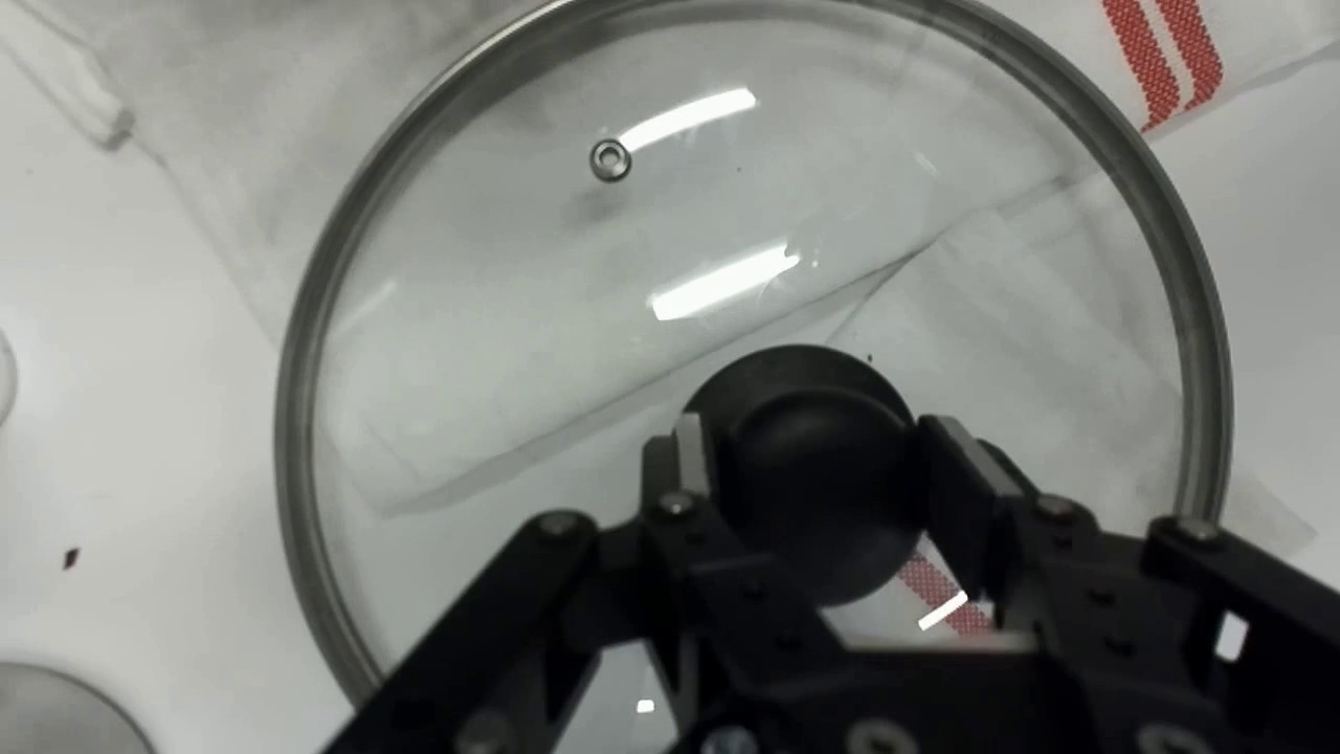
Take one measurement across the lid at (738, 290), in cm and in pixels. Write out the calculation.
Real span: about 24.2 cm
Edge pixels: (280, 389), (1176, 197)
Span in the image = sqrt((1176 - 280)^2 + (389 - 197)^2) = 916 px
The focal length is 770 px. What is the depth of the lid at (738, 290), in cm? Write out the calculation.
Depth = focal length * real span / span in the image = 770 * 24.2 / 916 = 20.3 cm
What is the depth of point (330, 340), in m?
0.207
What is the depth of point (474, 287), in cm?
21.0
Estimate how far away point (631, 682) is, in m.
0.249
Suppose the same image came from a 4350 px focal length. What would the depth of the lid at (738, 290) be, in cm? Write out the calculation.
Depth = focal length * real span / span in the image = 4350 * 24.2 / 916 = 114.9 cm
